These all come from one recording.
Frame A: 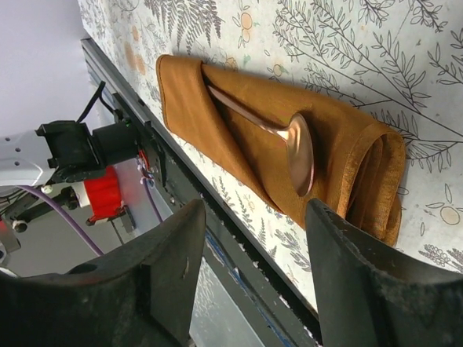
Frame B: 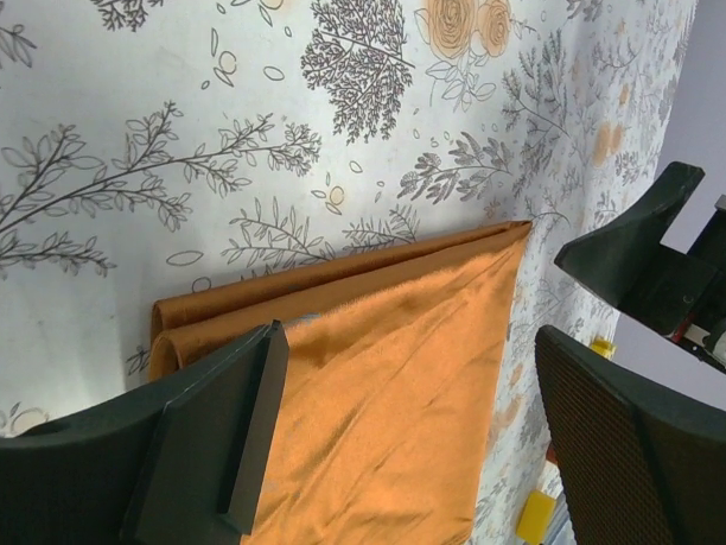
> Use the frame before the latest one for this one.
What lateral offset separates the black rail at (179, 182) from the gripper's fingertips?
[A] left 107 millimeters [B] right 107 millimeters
A
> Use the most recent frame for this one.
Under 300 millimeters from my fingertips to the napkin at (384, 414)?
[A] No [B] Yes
B
